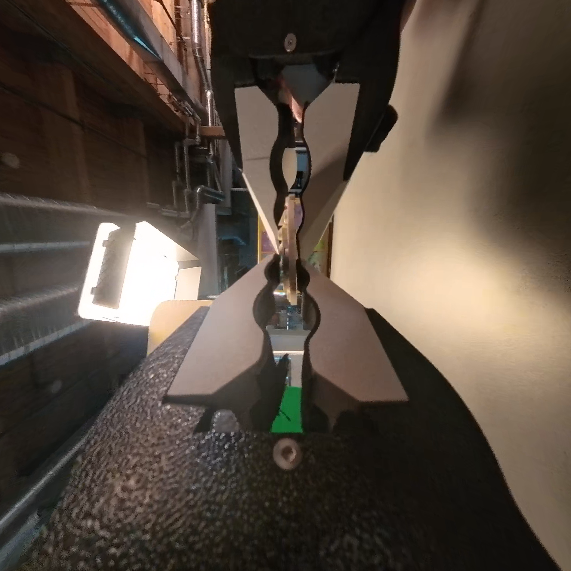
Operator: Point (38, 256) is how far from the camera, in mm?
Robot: 2492 millimetres.
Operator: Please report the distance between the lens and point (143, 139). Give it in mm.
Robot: 3721 millimetres.
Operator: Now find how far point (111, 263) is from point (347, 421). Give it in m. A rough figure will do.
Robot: 0.56 metres.
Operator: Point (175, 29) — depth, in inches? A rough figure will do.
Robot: 168 inches.
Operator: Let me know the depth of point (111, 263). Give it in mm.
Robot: 483 millimetres.
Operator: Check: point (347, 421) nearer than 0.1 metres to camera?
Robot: Yes.
